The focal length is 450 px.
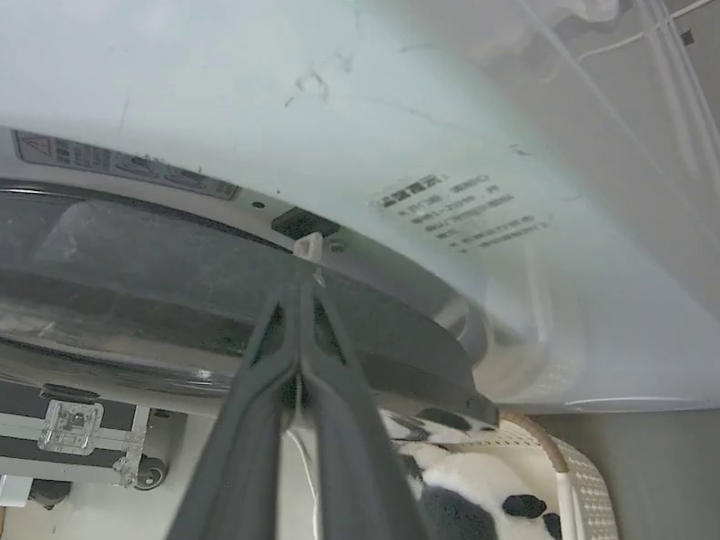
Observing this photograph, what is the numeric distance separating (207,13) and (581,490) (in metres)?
0.452

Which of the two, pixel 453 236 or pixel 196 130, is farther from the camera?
pixel 453 236

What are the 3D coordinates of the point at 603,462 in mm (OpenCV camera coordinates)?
(257, 206, 519)

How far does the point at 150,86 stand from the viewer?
0.288 ft

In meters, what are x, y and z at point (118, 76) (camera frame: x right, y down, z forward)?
(-0.049, -0.040, 0.085)

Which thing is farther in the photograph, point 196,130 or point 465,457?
point 465,457

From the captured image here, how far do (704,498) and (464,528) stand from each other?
0.221 m

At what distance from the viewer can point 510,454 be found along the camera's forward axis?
506mm

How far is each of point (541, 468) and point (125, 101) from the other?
516 millimetres

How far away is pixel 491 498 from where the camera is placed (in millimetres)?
466

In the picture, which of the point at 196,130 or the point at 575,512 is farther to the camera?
the point at 575,512

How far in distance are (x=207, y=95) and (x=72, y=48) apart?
0.027 m

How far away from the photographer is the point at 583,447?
1.760 feet

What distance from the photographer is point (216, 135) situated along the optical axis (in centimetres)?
10.0

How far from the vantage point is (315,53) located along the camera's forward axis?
0.081 metres

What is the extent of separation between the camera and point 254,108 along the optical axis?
0.306 ft

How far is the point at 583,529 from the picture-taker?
1.206ft
